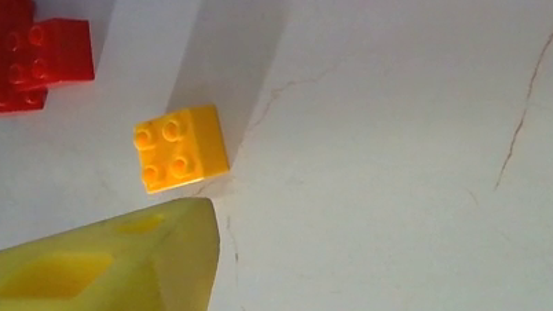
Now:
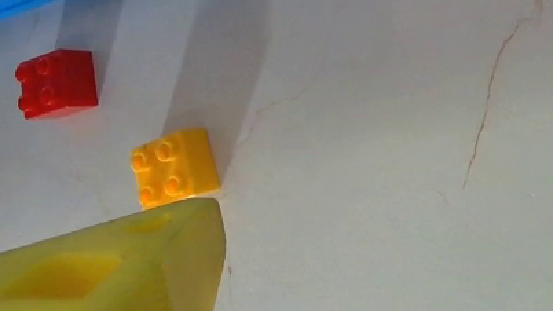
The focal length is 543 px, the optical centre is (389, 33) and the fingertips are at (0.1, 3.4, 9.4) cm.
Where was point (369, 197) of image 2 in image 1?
[391, 191]
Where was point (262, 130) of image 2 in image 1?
[276, 111]
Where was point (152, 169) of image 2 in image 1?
[157, 148]
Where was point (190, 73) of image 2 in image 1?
[199, 47]
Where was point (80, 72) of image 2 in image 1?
[76, 44]
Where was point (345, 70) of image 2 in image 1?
[372, 54]
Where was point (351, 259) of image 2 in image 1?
[368, 254]
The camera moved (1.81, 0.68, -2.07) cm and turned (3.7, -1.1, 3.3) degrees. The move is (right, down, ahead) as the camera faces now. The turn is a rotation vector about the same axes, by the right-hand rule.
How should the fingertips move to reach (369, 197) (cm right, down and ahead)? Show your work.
Match in image 1: (391, 191)
Lens distortion: small
Without the rotation = (391, 191) rotated by (-3.7, 1.1, -3.3) degrees = (412, 229)
Disparity in x = 412 - 369 = 43 px
Pixels from centre = 412 - 389 = 23 px
Depth = (focal length * move right - pixels from centre * move ahead) / disparity = (543 * 1.81 - 23 * (-2.07)) / 43 = (982.83 - (-47.61)) / 43 = 1030.44 / 43 = 24.0 cm
Right of the camera = (x - centre x) * depth / focal length = (369 - 389) * 24.0 / 543 = -0.9 cm
Down from the camera = (y - centre y) * depth / focal length = (197 - 33) * 24.0 / 543 = 7.2 cm
Offset = (right, down, depth) - fingertips = (-0.9, 7.2, 24.0) - (0.1, 3.4, 9.4) = (-1.0, 3.8, 14.6) cm
Would the fingertips close on that exact spot? no
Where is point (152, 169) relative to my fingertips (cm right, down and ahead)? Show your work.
Match in image 1: (157, 148)
Lens distortion: small
Without the rotation = (157, 148) rotated by (-3.7, 1.1, -3.3) degrees = (174, 197)
Disparity in y = 197 - 169 = 28 px
Pixels from centre = 197 - 33 = 164 px
Depth = (focal length * move down - pixels from centre * move ahead) / disparity = (543 * 0.68 - 164 * (-2.07)) / 28 = (369.24 - (-339.48)) / 28 = 708.72 / 28 = 25.3 cm
Right of the camera ≈ -11.2 cm
Down from the camera ≈ 6.4 cm
Offset = (right, down, depth) - fingertips = (-11.2, 6.4, 25.3) - (0.1, 3.4, 9.4) = (-11.3, 3.0, 15.9) cm
Would the fingertips close on that exact spot? no
